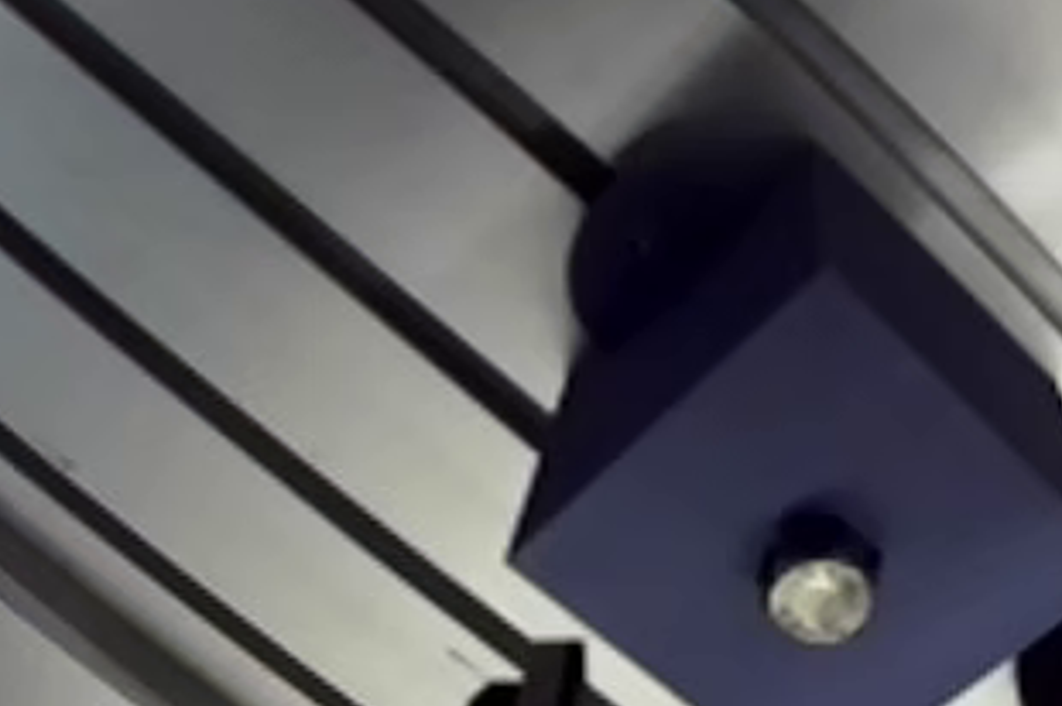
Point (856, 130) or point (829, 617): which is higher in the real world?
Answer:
point (829, 617)
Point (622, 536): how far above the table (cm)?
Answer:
approximately 6.8cm
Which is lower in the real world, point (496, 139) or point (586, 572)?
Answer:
point (496, 139)
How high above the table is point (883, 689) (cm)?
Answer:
approximately 6.7cm
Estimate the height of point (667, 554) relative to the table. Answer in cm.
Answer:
approximately 6.8cm
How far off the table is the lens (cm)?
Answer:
approximately 25.1cm
